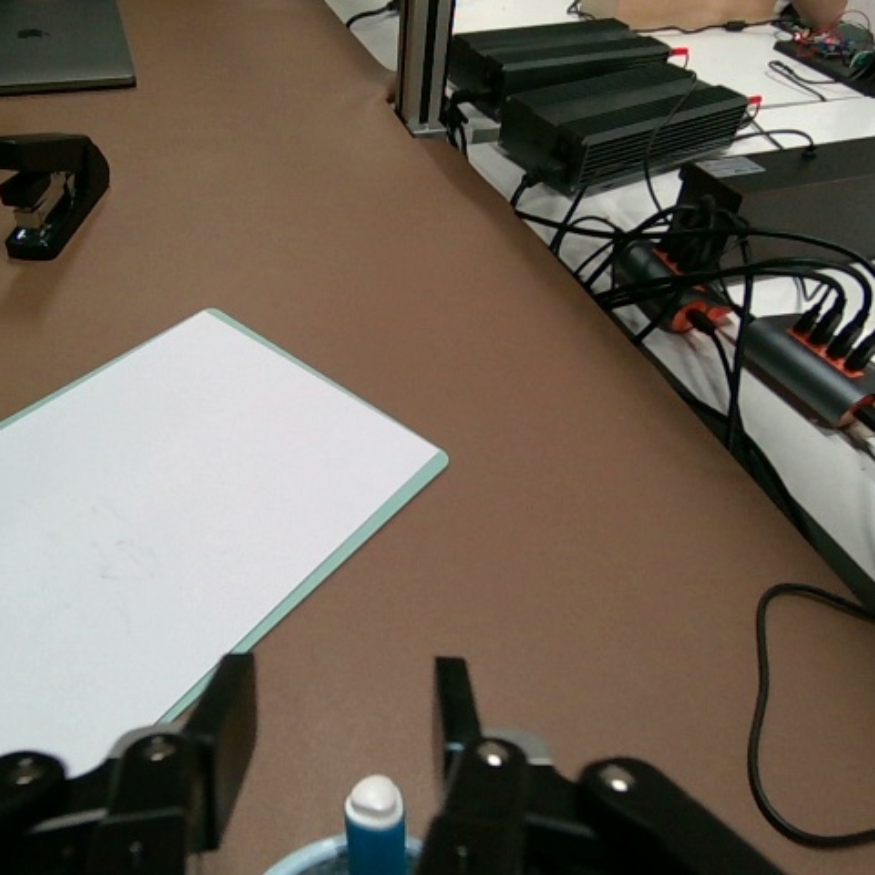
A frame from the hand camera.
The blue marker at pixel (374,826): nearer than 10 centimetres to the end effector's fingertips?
yes
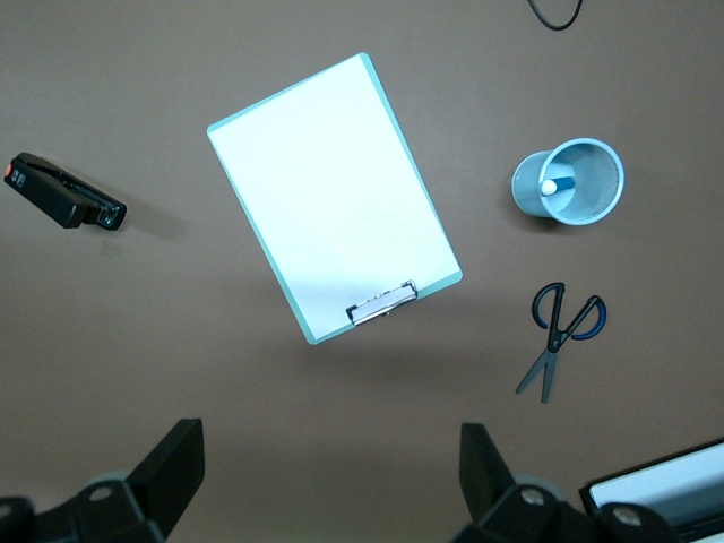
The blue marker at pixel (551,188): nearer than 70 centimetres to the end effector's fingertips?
yes
